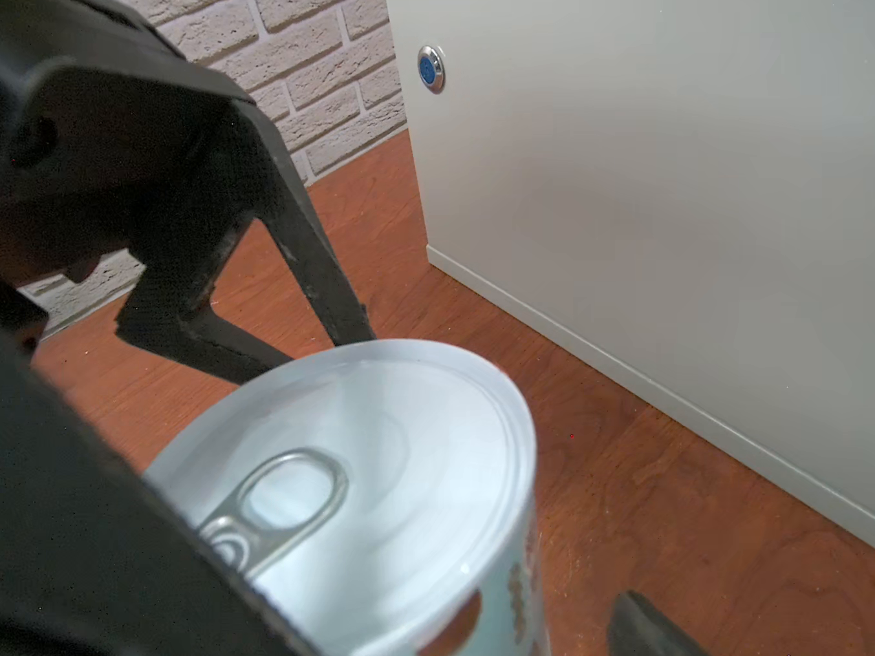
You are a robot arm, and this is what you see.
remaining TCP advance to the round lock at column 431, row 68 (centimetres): 29
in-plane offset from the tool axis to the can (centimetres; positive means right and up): -1, 4
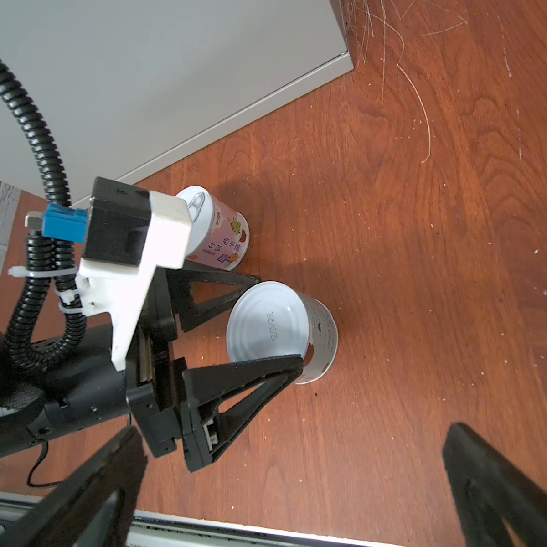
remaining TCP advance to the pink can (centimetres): 23
